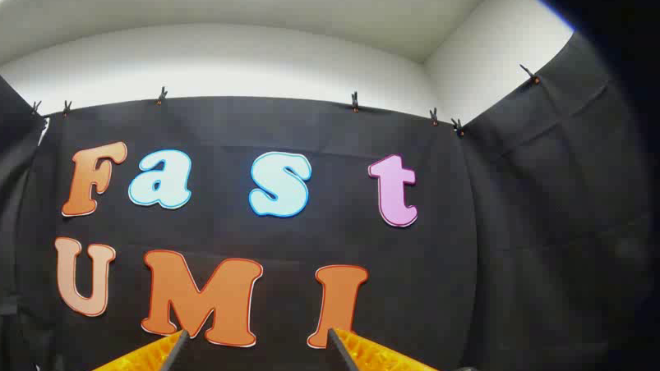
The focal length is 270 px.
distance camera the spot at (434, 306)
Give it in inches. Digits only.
28.7
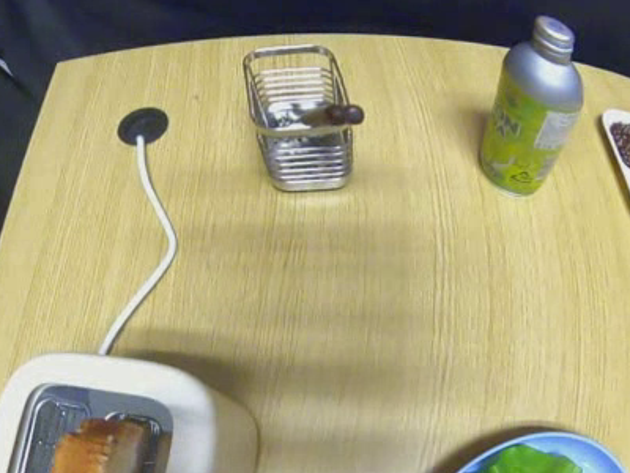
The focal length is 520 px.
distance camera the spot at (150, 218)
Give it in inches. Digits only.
18.6
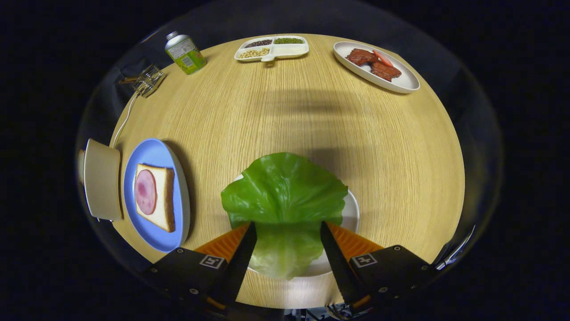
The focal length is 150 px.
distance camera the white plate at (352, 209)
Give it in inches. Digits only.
6.0
